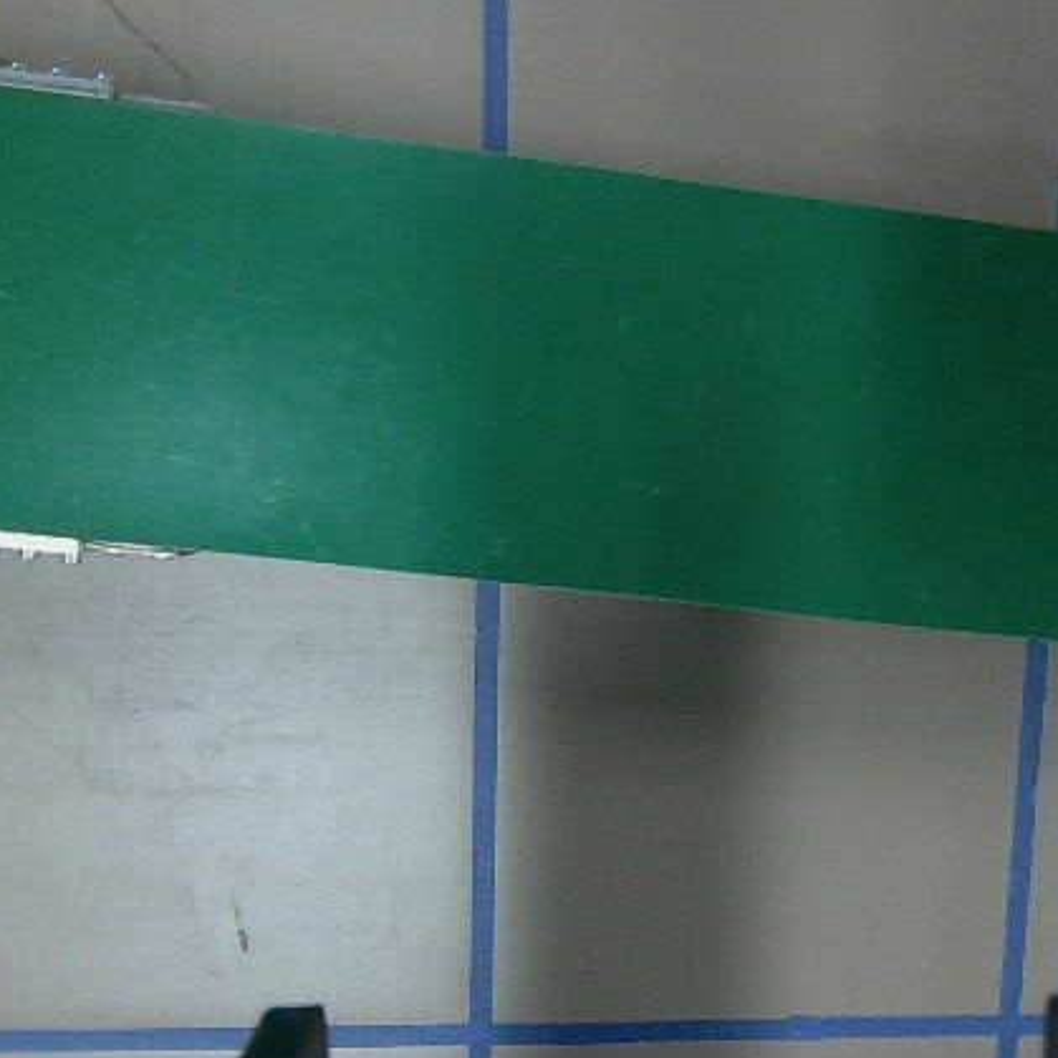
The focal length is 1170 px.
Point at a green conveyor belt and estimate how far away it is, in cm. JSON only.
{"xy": [160, 324], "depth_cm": 40.7}
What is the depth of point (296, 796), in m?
0.499
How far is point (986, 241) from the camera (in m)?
0.429
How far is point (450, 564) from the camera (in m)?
0.424
